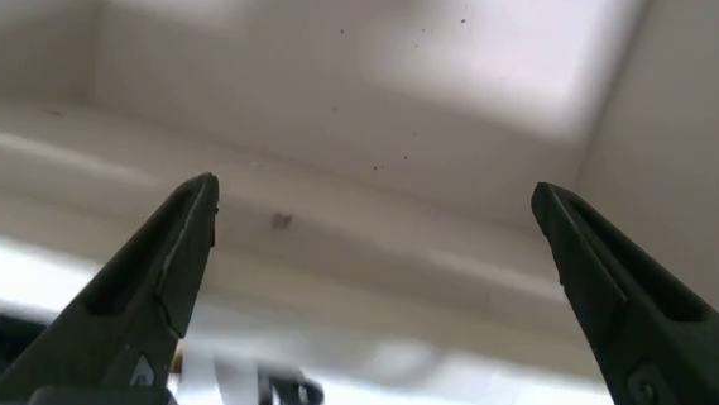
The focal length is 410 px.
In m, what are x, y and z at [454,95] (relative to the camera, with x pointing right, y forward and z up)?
(0.064, 0.283, 0.073)

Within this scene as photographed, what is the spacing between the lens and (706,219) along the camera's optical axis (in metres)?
0.193

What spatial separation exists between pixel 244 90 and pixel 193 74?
0.033 meters

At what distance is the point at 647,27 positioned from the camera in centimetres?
25.9

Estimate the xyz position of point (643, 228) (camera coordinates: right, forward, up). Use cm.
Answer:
(15.3, 22.6, -1.4)

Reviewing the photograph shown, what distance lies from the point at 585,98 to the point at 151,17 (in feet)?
0.948

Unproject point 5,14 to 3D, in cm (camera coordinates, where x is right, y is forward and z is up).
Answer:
(-16.8, 19.0, 8.9)

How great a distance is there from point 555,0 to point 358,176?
17.5cm

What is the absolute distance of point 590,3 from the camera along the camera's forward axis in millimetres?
277

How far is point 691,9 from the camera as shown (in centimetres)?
23.0

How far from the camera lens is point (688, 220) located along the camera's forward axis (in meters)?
0.202

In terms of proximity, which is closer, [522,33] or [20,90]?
[20,90]

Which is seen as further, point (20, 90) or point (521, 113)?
point (521, 113)

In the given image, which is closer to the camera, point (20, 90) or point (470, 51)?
point (20, 90)

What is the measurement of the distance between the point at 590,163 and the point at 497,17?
0.116 metres

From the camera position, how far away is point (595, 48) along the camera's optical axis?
0.282 metres

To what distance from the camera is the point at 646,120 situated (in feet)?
0.797

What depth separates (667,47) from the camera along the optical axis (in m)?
0.240

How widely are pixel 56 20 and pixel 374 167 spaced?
200mm

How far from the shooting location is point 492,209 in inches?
11.56

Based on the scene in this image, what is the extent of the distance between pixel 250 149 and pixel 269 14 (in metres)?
0.086
